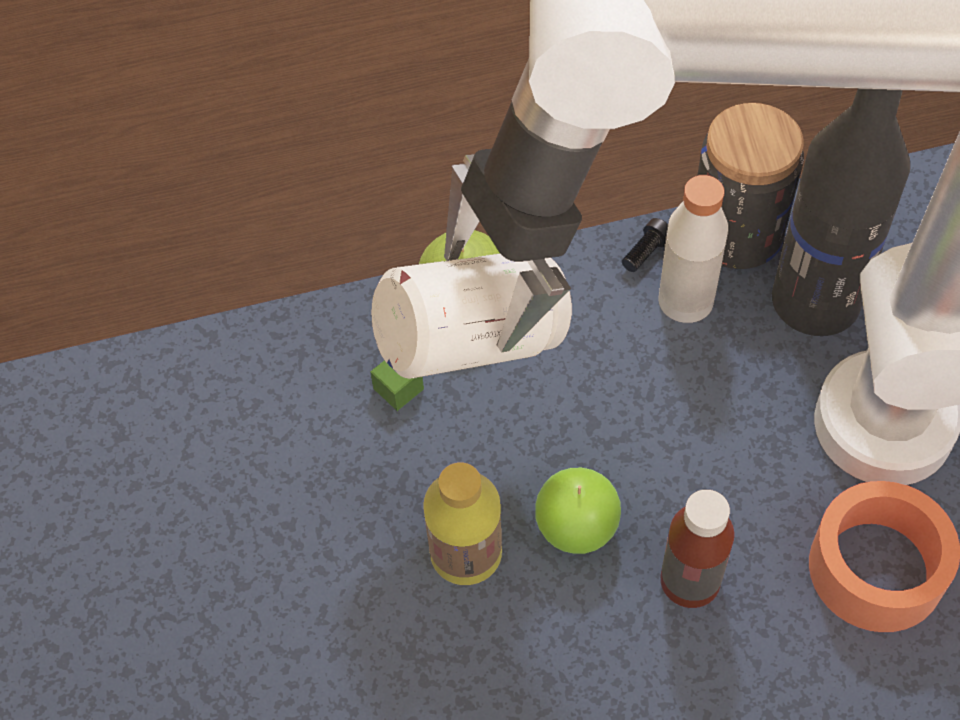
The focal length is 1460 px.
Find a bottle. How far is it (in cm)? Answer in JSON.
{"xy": [694, 252], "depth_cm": 114.9}
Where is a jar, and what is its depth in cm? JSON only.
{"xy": [456, 315], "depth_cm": 99.6}
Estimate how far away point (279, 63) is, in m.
2.408
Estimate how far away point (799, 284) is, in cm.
117.9
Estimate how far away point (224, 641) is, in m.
1.099
